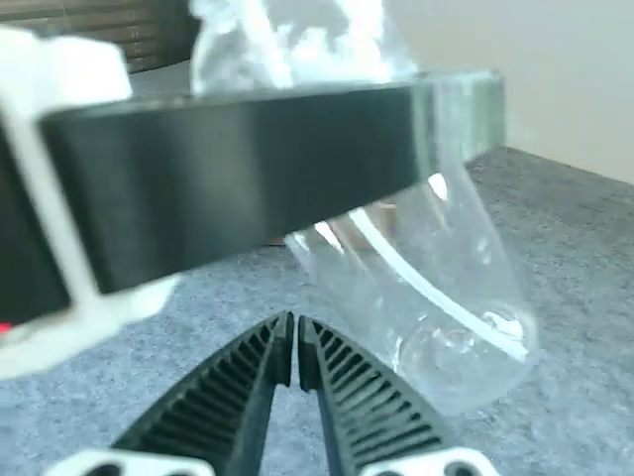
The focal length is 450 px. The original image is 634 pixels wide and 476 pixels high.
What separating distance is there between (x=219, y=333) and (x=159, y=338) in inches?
1.34

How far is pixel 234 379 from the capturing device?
98 mm

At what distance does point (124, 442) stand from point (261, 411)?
0.096ft

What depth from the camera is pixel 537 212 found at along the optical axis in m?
0.366

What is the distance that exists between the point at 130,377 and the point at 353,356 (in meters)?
0.180

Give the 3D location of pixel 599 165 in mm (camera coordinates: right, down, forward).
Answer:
(251, -68, 415)

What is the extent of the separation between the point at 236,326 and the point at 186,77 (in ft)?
1.598

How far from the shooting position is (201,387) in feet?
0.306

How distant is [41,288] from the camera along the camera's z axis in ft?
0.198

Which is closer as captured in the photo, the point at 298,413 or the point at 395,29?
the point at 298,413

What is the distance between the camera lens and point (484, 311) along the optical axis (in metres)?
0.279

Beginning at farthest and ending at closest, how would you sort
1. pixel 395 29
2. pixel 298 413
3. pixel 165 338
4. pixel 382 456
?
pixel 395 29 → pixel 165 338 → pixel 298 413 → pixel 382 456

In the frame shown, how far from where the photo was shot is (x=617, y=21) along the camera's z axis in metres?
0.356

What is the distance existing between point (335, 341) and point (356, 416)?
0.027m

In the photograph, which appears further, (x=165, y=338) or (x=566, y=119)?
(x=566, y=119)

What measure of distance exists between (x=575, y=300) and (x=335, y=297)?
0.153 meters

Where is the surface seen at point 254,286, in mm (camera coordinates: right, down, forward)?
(-49, 32, 296)

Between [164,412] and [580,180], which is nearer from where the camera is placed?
[164,412]

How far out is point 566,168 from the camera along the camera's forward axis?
0.424m

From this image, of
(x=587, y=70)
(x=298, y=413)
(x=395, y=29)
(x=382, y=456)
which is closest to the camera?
(x=382, y=456)

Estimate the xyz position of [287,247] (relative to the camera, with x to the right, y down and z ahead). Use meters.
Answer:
(-0.030, 0.007, 0.330)

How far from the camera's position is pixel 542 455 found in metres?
0.207

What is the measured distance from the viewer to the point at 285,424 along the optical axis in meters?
0.219
